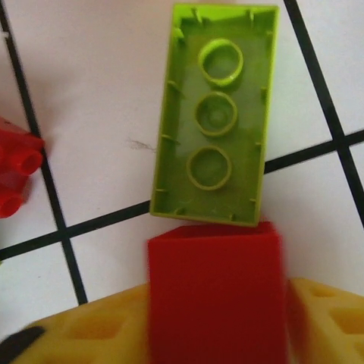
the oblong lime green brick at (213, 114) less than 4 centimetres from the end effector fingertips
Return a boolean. False
